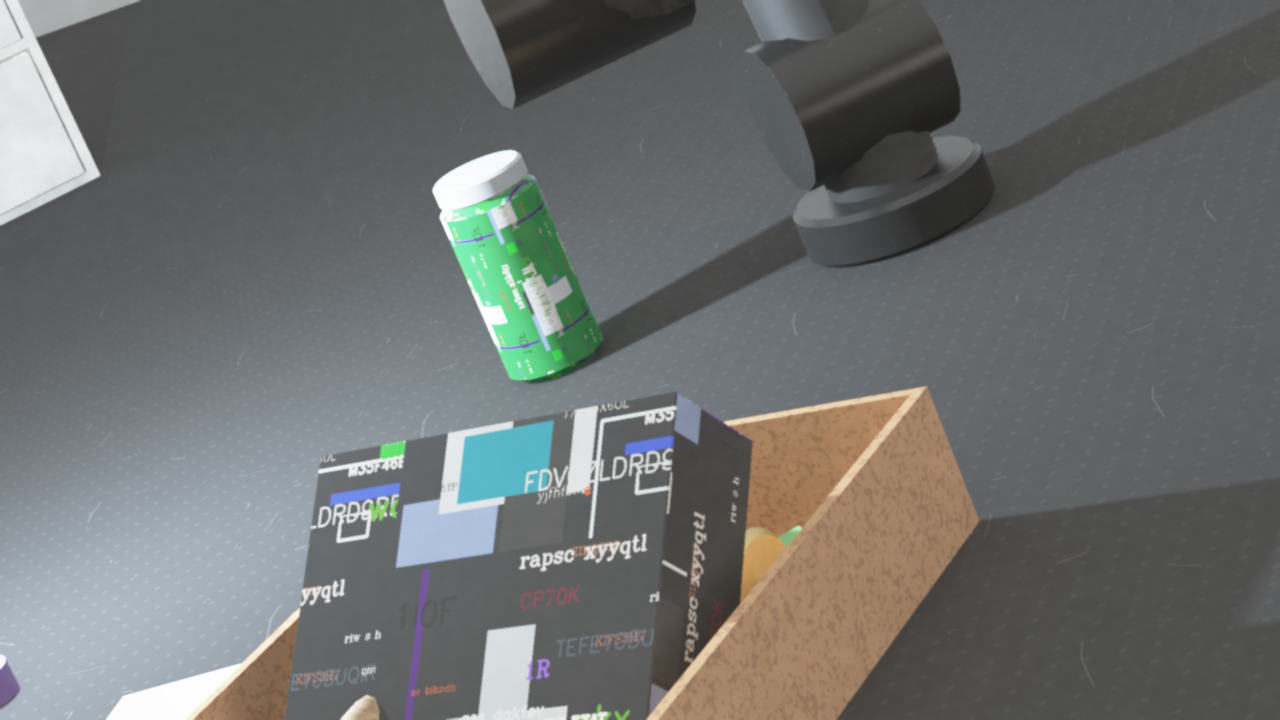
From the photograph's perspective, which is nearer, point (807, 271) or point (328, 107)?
point (807, 271)

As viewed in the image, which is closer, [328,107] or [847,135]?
[847,135]

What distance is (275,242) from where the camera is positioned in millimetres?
2590

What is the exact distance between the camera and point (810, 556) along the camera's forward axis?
131.0cm

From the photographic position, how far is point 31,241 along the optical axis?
9.917 feet

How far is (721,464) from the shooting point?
1.335 meters

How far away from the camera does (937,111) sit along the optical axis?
1883 mm

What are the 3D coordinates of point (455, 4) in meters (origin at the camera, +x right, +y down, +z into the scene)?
(-0.098, -0.189, 1.570)

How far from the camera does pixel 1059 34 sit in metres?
2.216

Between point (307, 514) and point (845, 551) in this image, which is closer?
point (845, 551)

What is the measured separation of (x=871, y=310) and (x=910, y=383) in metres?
0.149

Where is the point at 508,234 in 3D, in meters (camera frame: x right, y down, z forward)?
(-0.084, -0.080, 1.882)

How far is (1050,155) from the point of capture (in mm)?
1947

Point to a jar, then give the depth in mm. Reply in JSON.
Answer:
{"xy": [517, 268], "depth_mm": 1889}

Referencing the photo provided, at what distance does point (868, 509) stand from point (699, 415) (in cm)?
9.5

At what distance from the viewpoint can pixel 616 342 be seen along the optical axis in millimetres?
1939

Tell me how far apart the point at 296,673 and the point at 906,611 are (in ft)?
0.942

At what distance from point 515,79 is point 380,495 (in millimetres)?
252
